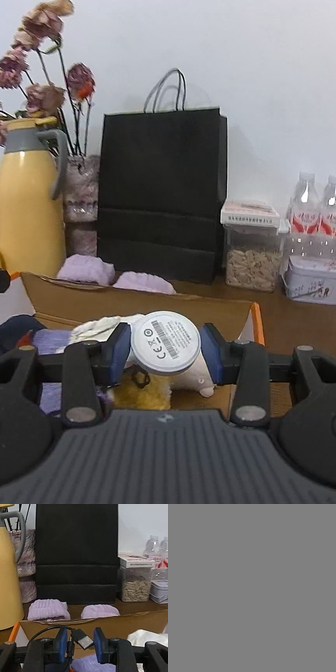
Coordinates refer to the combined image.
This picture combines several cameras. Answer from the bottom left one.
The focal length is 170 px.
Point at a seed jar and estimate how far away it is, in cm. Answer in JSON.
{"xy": [136, 587], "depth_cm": 53.0}
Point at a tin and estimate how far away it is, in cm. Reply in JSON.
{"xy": [165, 591], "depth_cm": 52.3}
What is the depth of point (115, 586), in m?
0.528
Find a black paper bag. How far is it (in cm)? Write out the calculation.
Pixel: (76, 550)
Edges: (35, 552), (117, 552)
Apparent size = 117 - 35 = 82 px
Actual size: about 25.1 cm
Depth = focal length * actual size / apparent size = 170 * 25.1 / 82 = 52.0 cm
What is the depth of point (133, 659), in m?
0.078
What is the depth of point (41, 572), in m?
0.519
